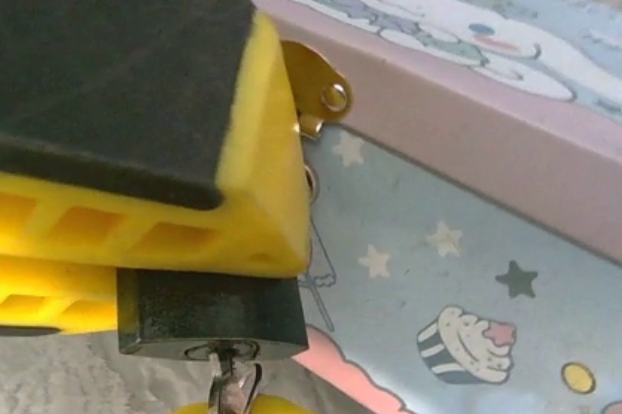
Jaw opening for the padlock?
0.012 metres
Checking: how far is the padlock from my camera right now?
a) 0.084 metres b) 0.156 metres
a) 0.084 metres
Depth estimate for the key, please.
a) 0.141 metres b) 0.086 metres
b) 0.086 metres
what length is the padlock
a) 0.006 metres b) 0.028 metres c) 0.003 metres d) 0.013 metres
b) 0.028 metres
